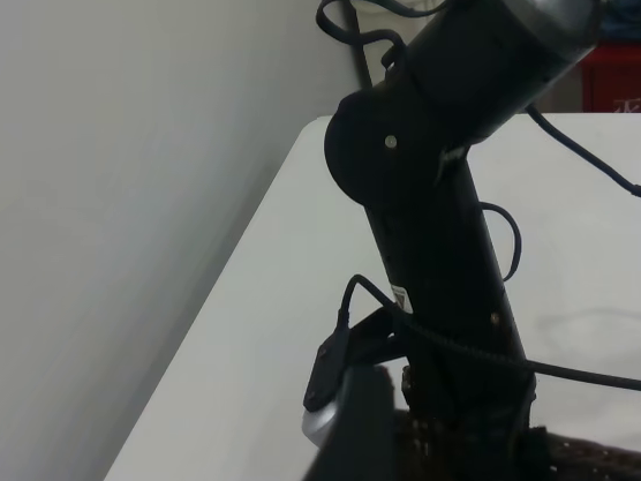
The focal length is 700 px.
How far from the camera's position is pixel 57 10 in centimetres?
64.2

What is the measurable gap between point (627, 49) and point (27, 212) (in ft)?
2.836

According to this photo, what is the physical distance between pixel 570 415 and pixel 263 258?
14.18 inches

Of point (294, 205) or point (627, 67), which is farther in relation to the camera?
point (627, 67)

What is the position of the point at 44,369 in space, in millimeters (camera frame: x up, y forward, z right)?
(-119, 653, -254)

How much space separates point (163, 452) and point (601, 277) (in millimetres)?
421

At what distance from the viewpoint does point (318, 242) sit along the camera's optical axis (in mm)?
761

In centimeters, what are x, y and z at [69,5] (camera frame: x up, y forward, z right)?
(21.3, 65.4, -22.7)

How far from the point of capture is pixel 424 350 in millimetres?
367

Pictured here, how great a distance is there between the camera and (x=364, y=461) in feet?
0.322

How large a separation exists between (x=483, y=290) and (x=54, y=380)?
18.45 inches

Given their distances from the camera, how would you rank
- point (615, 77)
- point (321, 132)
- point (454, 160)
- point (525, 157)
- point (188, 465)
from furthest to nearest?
1. point (615, 77)
2. point (321, 132)
3. point (525, 157)
4. point (188, 465)
5. point (454, 160)

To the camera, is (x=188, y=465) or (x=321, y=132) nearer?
(x=188, y=465)

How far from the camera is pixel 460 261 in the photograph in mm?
340

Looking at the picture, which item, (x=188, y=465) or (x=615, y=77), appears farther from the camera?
(x=615, y=77)

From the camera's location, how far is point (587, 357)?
57.4 centimetres

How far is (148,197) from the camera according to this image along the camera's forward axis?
0.766m

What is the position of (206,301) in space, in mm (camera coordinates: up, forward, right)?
(-66, 754, -121)

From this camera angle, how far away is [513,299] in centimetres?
63.4

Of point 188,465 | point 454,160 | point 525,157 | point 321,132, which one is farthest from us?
point 321,132

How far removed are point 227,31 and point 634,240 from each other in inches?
20.92

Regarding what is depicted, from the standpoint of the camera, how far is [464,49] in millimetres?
284

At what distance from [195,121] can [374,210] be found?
1.770ft
